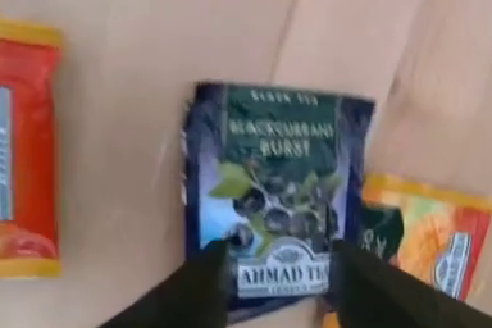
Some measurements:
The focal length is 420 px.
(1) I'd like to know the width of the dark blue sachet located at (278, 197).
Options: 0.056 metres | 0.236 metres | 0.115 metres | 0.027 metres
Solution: 0.056 metres
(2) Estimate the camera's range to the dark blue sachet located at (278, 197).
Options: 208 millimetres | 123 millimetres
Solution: 123 millimetres
